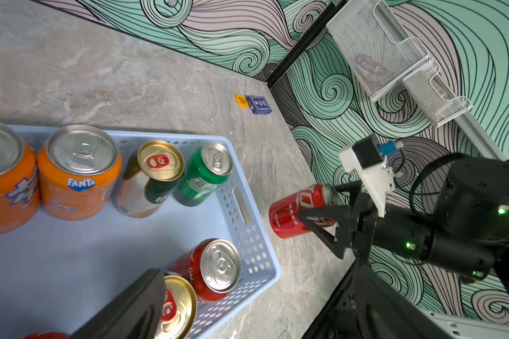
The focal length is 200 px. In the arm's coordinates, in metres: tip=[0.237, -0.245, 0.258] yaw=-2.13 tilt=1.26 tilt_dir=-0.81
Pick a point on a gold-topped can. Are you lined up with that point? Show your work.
Gold-topped can: at (175, 306)
Spot straight below the gripper: (135, 319)
Gap right in the picture ≈ 0.008 m
Gap up in the picture ≈ 0.003 m
Picture right, in the arm's axes = (cos(yaw), sin(yaw)) = (cos(-2.13), sin(-2.13)) = (-0.531, -0.848)
Picture up, in the arm's axes = (-sin(yaw), cos(yaw)) = (0.848, -0.531)
Move = gap right × picture right + gap up × picture up = 0.008 × (-0.531, -0.848) + 0.003 × (0.848, -0.531) = (-0.002, -0.008) m
Target = tip + move = (0.237, -0.245) + (-0.002, -0.008) = (0.235, -0.253) m
Length of the move = √((-0.002)² + (-0.008)²) = 0.008 m
Lined up (within 0.02 m)? 0.008 < 0.02, so yes
